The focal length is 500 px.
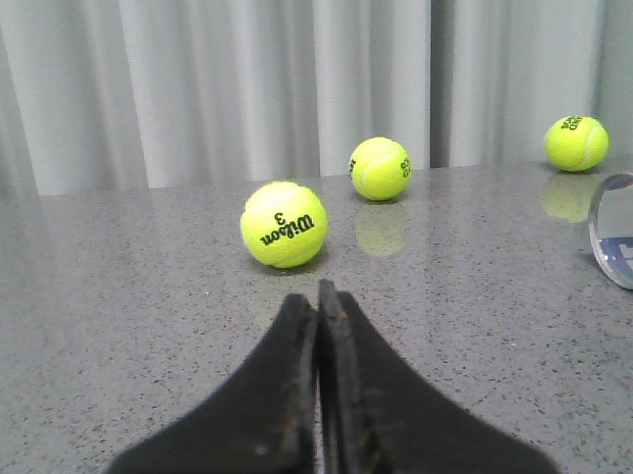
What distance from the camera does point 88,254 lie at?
0.46 metres

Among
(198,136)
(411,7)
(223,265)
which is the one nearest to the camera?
(223,265)

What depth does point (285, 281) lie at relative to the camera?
1.244ft

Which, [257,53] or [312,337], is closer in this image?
[312,337]

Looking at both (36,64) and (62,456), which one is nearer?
(62,456)

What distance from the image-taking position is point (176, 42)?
62.2 cm

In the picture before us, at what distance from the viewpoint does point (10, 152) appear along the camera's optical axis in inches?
25.96

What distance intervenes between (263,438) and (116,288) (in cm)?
35.8

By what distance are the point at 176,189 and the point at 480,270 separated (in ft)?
1.39

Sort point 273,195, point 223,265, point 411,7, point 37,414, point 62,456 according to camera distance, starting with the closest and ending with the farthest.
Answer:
point 62,456 < point 37,414 < point 273,195 < point 223,265 < point 411,7

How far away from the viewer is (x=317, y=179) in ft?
2.15

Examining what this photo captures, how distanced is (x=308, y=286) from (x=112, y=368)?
13.9 cm

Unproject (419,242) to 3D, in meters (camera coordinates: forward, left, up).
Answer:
(0.434, -0.089, -0.004)

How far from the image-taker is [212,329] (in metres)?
0.32

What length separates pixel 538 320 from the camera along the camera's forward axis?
1.013 ft

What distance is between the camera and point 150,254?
45.0cm

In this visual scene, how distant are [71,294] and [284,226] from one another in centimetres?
17.2

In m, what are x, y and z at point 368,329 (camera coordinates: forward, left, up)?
(0.100, -0.010, -0.018)

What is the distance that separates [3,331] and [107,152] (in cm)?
39.1

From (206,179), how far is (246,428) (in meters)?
0.66

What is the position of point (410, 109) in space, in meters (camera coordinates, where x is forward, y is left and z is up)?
(0.649, -0.123, 0.167)

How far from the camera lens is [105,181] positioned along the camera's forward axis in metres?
0.69

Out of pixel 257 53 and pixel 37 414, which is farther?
pixel 257 53
